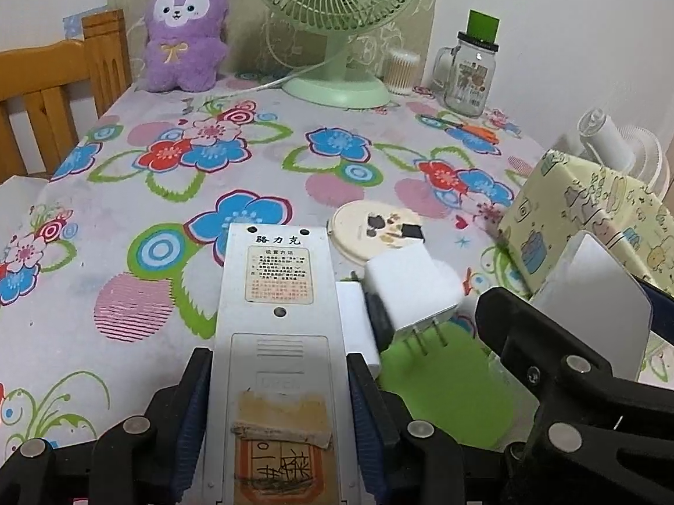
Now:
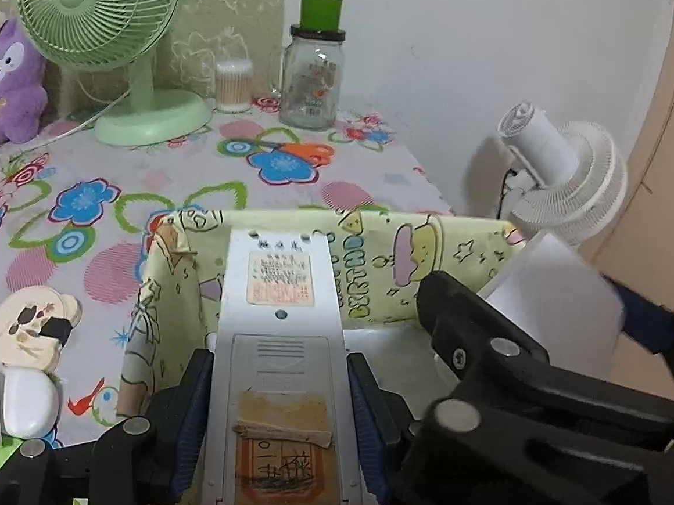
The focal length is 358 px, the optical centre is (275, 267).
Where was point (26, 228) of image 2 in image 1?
[293, 157]
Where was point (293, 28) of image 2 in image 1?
[461, 34]
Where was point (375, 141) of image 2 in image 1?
[512, 131]
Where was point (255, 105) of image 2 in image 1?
[415, 91]
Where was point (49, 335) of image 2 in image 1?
[412, 236]
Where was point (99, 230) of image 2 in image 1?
[378, 167]
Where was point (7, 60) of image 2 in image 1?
[190, 8]
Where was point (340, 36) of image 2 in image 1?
[495, 47]
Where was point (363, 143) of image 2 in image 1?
[506, 131]
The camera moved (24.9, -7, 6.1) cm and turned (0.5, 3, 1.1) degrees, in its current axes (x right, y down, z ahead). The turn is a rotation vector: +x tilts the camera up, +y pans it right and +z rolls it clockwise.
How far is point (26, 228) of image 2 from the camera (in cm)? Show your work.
Match in image 1: (293, 157)
Lens distortion: too large to triangulate
Depth by eye: about 29.4 cm
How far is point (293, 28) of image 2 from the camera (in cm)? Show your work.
Match in image 1: (461, 34)
Lens distortion: too large to triangulate
Depth by eye: about 37.8 cm
